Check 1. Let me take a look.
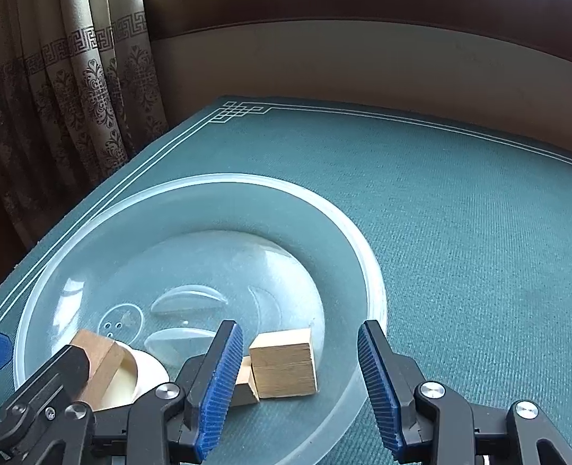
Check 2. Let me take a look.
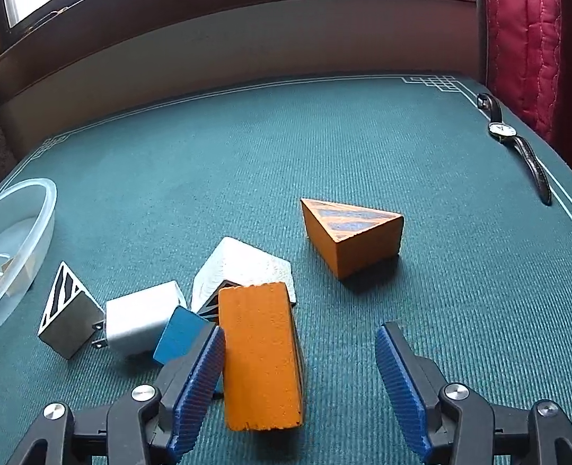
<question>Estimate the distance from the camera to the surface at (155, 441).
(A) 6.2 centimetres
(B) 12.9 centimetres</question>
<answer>A</answer>
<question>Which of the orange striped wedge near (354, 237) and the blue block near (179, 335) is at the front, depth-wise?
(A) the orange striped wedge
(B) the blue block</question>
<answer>B</answer>
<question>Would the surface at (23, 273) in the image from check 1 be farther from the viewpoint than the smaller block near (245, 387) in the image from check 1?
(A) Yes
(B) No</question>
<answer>A</answer>
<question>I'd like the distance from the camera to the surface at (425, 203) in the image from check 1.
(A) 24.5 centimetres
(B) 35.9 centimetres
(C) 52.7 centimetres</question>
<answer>A</answer>
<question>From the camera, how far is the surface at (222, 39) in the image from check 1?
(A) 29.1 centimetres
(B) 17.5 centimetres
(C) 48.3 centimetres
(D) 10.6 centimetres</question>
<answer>C</answer>
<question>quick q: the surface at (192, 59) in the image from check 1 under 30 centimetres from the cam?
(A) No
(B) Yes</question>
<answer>A</answer>
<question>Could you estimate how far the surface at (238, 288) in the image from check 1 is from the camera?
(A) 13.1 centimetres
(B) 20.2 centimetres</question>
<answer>B</answer>
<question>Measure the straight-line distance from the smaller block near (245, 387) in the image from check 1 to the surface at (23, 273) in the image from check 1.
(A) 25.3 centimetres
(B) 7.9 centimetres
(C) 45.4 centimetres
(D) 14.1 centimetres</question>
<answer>A</answer>
